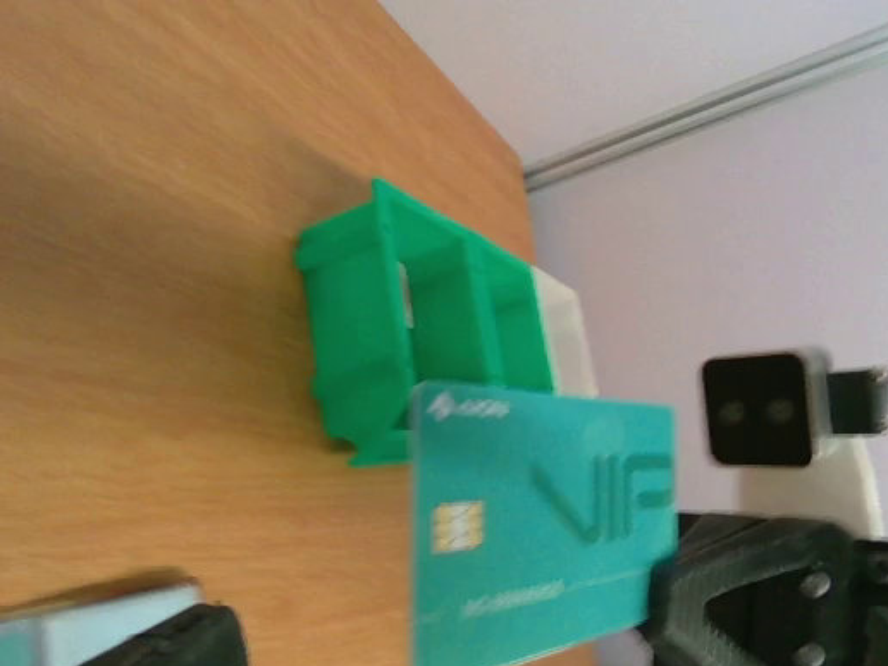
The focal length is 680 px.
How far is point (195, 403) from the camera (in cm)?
35.9
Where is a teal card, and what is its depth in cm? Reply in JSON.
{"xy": [544, 515], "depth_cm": 14.0}
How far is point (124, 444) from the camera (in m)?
0.32
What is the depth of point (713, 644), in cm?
17.0
